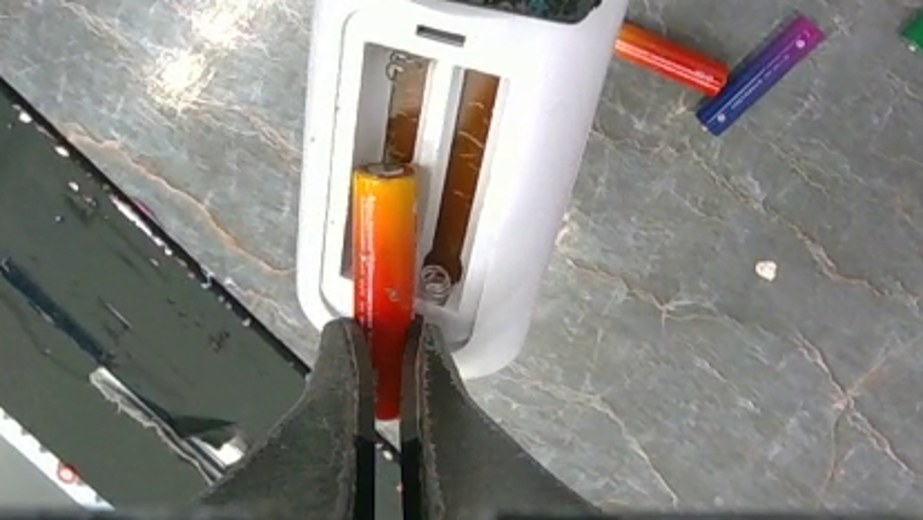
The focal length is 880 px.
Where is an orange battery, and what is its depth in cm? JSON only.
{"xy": [384, 186], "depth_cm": 13.3}
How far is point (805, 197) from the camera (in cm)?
28.3
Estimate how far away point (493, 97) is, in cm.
12.5
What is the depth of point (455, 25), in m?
0.116
